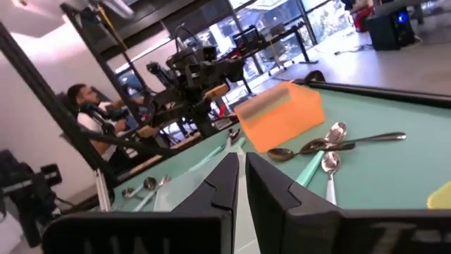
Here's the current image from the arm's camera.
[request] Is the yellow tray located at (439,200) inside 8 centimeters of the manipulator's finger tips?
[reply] nope
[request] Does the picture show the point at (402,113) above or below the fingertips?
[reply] above
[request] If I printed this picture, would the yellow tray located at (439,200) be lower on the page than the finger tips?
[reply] yep
